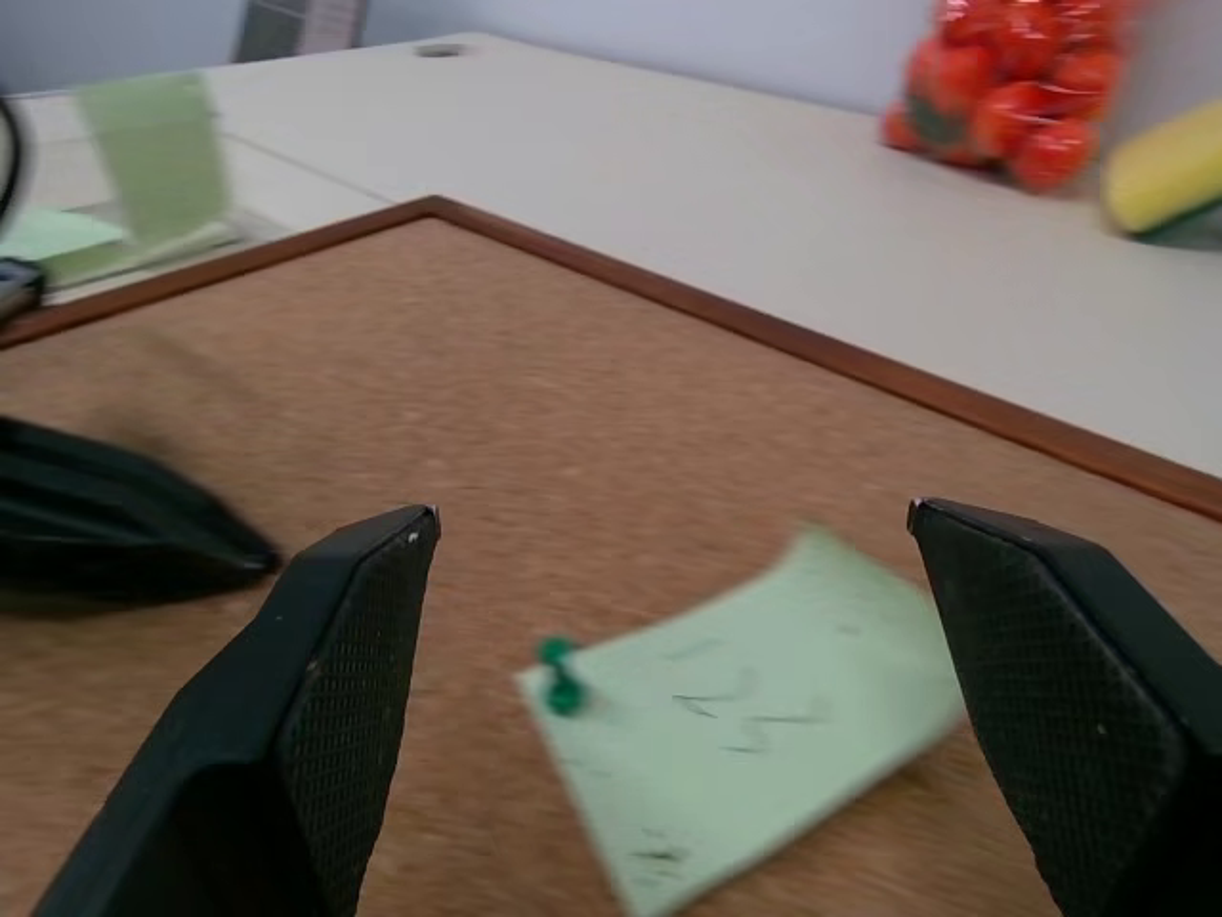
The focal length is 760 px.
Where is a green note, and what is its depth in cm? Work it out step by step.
Position in the image: (149, 123)
Edges: (111, 176), (220, 149)
Size in the image = √((220 - 111)² + (176 - 149)²) = 112 px
True size ≈ 4.5 cm
Depth = focal length × true size / size in the image = 760 × 4.5 / 112 = 30.5 cm
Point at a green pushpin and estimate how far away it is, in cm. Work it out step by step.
Position in the image: (566, 696)
Edges: (556, 639), (569, 714)
Size in the image = √((569 - 556)² + (714 - 639)²) = 76 px
True size ≈ 1.4 cm
Depth = focal length × true size / size in the image = 760 × 1.4 / 76 = 14.0 cm
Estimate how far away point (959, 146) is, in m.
0.466
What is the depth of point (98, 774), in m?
0.127
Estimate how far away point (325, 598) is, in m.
0.070
